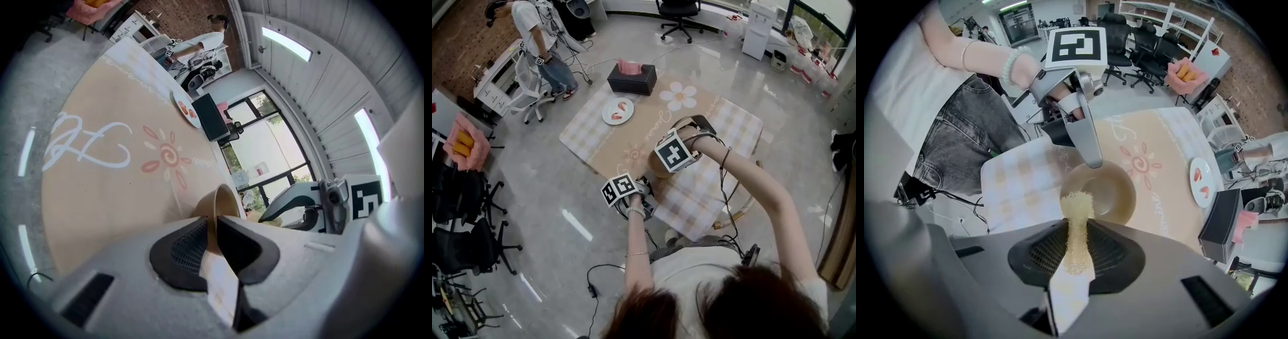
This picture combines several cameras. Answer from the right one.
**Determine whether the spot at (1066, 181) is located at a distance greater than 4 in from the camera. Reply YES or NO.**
YES

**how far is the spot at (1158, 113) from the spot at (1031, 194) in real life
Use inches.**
Around 17.1 in, point to point.

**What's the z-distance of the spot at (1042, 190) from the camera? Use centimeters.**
Somewhere near 20.3 cm.

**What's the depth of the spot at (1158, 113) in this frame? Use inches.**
That's 9.7 in.

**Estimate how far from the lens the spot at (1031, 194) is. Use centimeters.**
Roughly 20.1 cm from the viewpoint.

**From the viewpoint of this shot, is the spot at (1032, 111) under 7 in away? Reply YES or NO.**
YES

